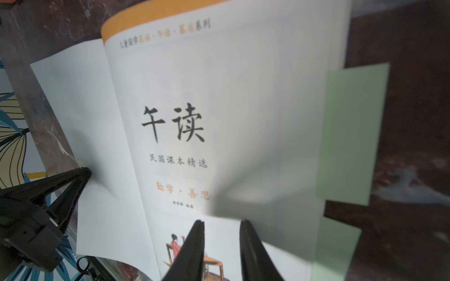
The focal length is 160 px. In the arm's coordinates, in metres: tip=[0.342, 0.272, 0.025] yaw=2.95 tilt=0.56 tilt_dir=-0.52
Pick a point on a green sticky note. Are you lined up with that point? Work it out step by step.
Green sticky note: pixel (357, 86)
Where the gripper would land: (230, 216)
Gap right in the picture ≈ 0.050 m
Gap up in the picture ≈ 0.077 m
Picture right, in the arm's axes = (cos(yaw), sin(yaw)) = (cos(2.95), sin(2.95)) = (-0.982, 0.190)
Picture up, in the arm's axes = (-sin(yaw), cos(yaw)) = (-0.190, -0.982)
Move = gap right × picture right + gap up × picture up = 0.050 × (-0.982, 0.190) + 0.077 × (-0.190, -0.982) = (-0.064, -0.066) m
New position = tip + move = (0.342, 0.272) + (-0.064, -0.066) = (0.278, 0.206) m
Length of the move = √((-0.064)² + (-0.066)²) = 0.092 m
Lined up (within 0.02 m)? 0.092 ≥ 0.02, so no
